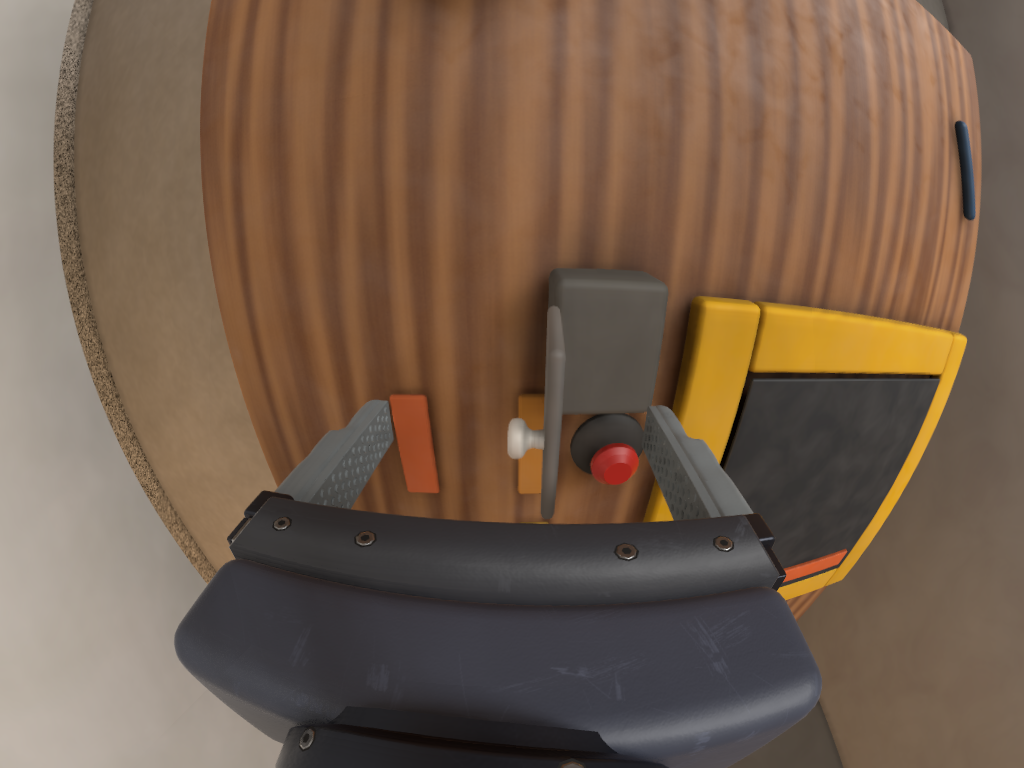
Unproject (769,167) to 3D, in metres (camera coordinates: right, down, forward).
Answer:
(0.190, -0.160, 0.208)

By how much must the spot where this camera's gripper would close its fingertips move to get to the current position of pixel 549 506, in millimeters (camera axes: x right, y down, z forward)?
(14, 35, -6)

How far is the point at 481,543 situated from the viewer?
69 mm

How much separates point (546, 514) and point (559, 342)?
0.247ft

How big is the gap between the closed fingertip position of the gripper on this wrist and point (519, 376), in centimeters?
12.5

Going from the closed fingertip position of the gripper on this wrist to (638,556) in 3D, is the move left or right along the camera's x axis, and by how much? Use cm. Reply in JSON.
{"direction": "right", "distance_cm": 2.2}

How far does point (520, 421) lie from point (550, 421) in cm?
1.4

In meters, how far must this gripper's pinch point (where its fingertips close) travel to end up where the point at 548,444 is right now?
0.024

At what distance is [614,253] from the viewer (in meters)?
0.244

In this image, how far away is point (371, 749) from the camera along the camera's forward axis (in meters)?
0.026

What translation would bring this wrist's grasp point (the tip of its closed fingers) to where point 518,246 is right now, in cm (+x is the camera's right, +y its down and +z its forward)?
(0.3, -10.8, 8.0)

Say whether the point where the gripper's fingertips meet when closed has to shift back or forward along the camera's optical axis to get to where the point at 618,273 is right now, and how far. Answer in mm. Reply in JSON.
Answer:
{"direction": "forward", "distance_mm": 68}

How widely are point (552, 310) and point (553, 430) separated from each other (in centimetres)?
5.9

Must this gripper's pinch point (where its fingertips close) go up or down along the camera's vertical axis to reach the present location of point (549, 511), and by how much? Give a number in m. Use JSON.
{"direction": "down", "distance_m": 0.037}

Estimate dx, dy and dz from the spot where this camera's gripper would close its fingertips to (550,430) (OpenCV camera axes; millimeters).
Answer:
(12, 0, -23)

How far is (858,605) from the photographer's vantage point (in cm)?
131.7

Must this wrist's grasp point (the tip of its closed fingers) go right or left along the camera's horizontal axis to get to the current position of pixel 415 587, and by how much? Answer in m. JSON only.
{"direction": "left", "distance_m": 0.018}

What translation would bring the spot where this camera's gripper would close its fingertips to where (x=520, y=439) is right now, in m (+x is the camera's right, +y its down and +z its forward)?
(0.001, 0.004, -0.020)

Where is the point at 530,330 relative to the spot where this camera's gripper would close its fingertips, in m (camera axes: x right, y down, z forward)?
(0.011, -0.055, 0.106)

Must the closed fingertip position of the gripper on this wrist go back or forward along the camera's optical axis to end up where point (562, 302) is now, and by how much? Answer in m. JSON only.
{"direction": "forward", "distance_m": 0.052}
